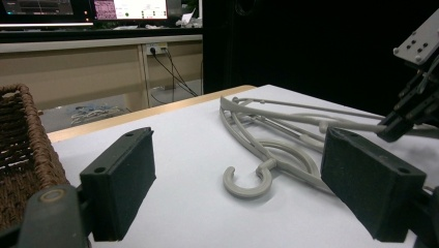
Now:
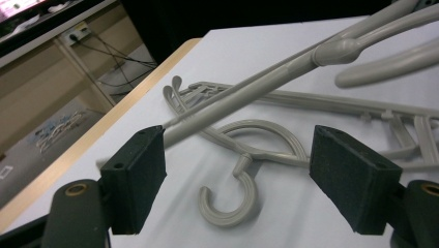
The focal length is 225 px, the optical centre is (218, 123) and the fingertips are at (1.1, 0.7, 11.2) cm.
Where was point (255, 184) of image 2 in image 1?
[271, 182]
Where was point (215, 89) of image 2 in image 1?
[261, 117]
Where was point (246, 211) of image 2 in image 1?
[259, 193]
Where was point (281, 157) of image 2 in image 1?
[299, 170]
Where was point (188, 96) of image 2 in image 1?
[240, 113]
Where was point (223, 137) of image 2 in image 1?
[258, 144]
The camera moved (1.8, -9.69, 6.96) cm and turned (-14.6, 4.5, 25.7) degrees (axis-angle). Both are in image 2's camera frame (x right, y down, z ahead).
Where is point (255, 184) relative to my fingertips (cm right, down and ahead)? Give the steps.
In image 1: (271, 182)
Lens distortion: small
With the camera's turn undone = (271, 182) rotated by (14.6, -4.5, -25.7) degrees = (259, 101)
Disparity in y = 101 − 184 = -83 px
Pixels from centre = 101 − 123 = -22 px
Depth = (focal length × move down − pixels from centre × move ahead) / disparity = (225 × (-9.69) − (-22) × 6.96) / (-83) = (-2180.25 − (-153.12)) / (-83) = -2027.13 / (-83) = 24.4 cm
Right of the camera = (x − centre x) × depth / focal length = (255 − 218) × 24.4 / 225 = 4.0 cm
Down from the camera = (y − centre y) × depth / focal length = (184 − 123) × 24.4 / 225 = 6.6 cm
From the fingertips = (right, down, depth) − fingertips = (4.0, 6.6, 24.4) − (1.1, 0.7, 11.2) = (2.9, 5.9, 13.2) cm
Is that point where the fingertips would close? no
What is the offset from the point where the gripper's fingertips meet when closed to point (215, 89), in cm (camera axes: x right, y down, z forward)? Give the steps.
In image 1: (261, 117)
Lens distortion: small
With the camera's turn undone = (261, 117) rotated by (14.6, -4.5, -25.7) degrees = (225, 45)
Disparity in y = 45 − 89 = -44 px
Pixels from centre = 45 − 123 = -78 px
Depth = (focal length × move down − pixels from centre × move ahead) / disparity = (225 × (-9.69) − (-78) × 6.96) / (-44) = (-2180.25 − (-542.88)) / (-44) = -1637.37 / (-44) = 37.2 cm
Right of the camera = (x − centre x) × depth / focal length = (215 − 218) × 37.2 / 225 = -0.5 cm
Down from the camera = (y − centre y) × depth / focal length = (89 − 123) × 37.2 / 225 = -5.6 cm
From the fingertips = (right, down, depth) − fingertips = (-0.5, -5.6, 37.2) − (1.1, 0.7, 11.2) = (-1.6, -6.3, 26.0) cm
Is that point where the fingertips would close? no
